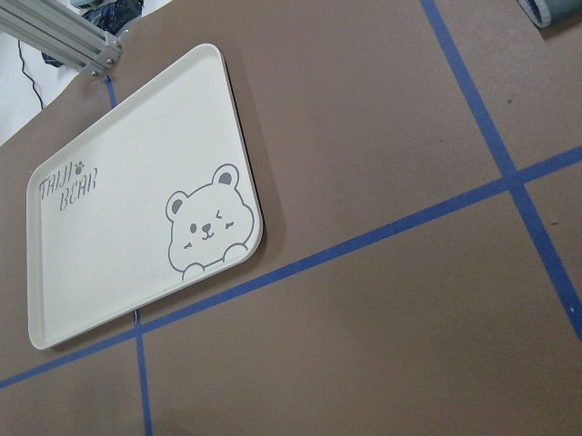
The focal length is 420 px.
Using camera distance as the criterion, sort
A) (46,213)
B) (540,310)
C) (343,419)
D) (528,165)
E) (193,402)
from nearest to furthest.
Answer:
(540,310), (528,165), (343,419), (193,402), (46,213)

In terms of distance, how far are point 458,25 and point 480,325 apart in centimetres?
23.5

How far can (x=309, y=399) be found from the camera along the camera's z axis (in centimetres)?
34.2

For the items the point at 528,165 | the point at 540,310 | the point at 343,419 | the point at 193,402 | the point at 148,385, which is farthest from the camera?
the point at 148,385

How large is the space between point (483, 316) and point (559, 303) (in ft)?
0.153

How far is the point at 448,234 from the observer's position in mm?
312

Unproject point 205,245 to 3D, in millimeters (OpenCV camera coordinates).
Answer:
(-88, 30, 430)

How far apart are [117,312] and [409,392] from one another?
0.325m

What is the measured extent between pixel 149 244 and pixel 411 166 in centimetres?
30.0

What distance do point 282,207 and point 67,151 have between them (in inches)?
15.00

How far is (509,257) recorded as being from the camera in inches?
11.33

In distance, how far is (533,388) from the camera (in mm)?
266

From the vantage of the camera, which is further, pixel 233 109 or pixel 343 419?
pixel 233 109

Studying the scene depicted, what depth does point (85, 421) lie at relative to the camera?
1.558 feet

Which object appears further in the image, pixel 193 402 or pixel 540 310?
pixel 193 402

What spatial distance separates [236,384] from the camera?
0.380 m

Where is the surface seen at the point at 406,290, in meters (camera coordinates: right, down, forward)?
(0.087, 0.056, 0.319)

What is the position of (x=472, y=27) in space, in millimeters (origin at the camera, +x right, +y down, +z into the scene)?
(143, -150, 333)

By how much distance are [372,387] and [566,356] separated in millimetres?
131

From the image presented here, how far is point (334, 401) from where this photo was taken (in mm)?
331

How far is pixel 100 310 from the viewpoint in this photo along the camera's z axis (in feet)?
1.621

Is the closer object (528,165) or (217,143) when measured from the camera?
(528,165)

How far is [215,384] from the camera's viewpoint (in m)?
0.392
